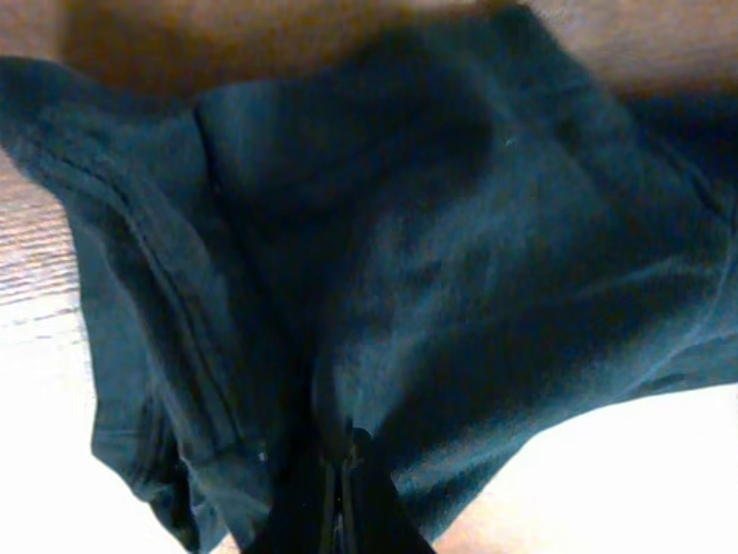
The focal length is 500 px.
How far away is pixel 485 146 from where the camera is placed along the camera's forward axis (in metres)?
0.158

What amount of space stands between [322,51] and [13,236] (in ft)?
0.344

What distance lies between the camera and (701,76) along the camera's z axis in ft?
0.572

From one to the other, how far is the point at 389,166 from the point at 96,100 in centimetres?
8.4

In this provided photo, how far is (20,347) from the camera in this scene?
0.158 meters

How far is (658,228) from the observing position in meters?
0.187

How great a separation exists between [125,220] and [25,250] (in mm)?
36

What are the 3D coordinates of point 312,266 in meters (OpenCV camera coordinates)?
(-0.018, -0.003, 0.158)

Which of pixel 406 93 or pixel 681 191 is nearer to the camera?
pixel 406 93

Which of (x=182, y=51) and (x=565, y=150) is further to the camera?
(x=565, y=150)

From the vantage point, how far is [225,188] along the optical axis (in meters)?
0.147

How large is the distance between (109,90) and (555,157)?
0.138m

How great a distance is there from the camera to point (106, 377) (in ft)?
0.545

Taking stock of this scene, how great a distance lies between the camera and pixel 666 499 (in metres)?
0.312

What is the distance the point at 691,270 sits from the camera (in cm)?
19.1

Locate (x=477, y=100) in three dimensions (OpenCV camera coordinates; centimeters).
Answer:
(3.3, -5.4, 15.3)
